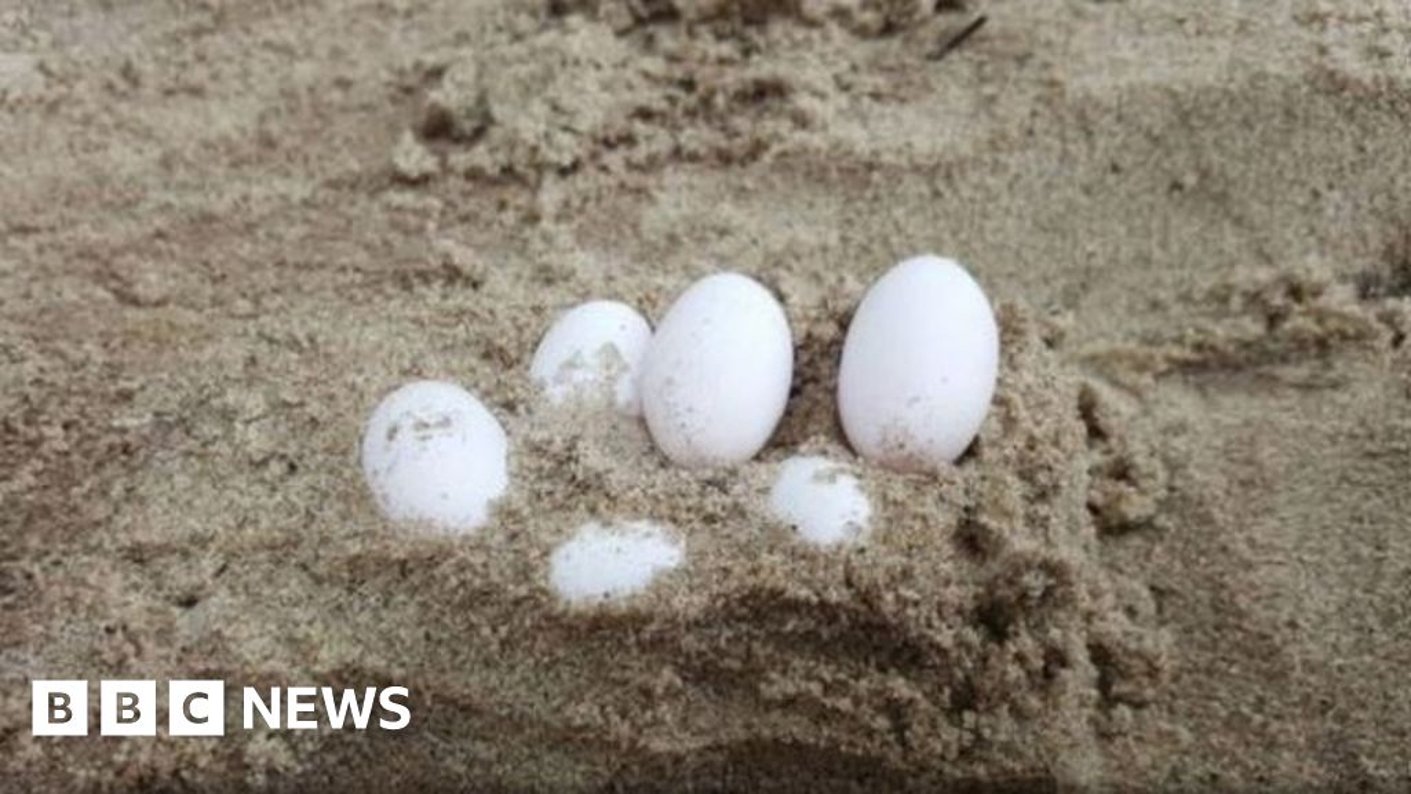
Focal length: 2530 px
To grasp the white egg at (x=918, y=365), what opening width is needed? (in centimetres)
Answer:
About 2.2 cm
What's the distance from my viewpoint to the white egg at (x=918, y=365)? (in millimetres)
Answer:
About 365 mm
